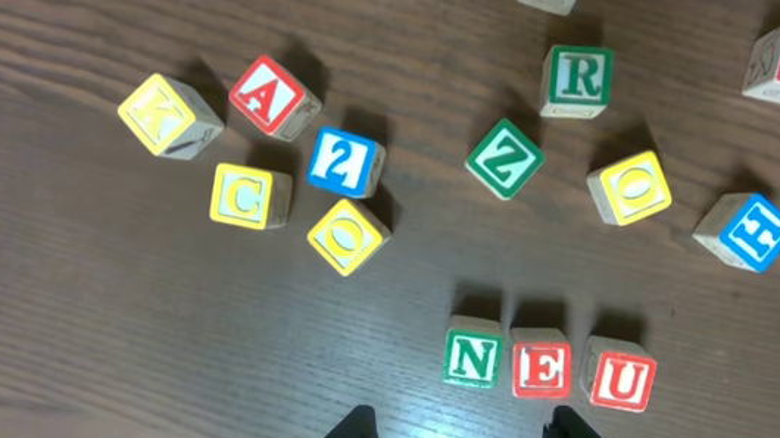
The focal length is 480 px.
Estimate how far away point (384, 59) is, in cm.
26.3
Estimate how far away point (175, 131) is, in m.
0.24
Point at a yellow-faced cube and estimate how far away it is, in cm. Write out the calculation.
Location: (629, 190)
Endpoints: (619, 162), (641, 219)
Span in the image = √((641 − 619)² + (219 − 162)²) = 61 px
Physical span ≈ 3.1 cm
Depth = focal length × physical span ÷ span in the image = 480 × 3.1 ÷ 61 = 24.4 cm
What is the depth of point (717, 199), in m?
0.27
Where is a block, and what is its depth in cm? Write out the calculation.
Location: (168, 116)
Endpoints: (142, 143), (198, 93)
Span in the image = √((198 − 142)² + (143 − 93)²) = 75 px
Physical span ≈ 4.0 cm
Depth = focal length × physical span ÷ span in the image = 480 × 4.0 ÷ 75 = 25.6 cm
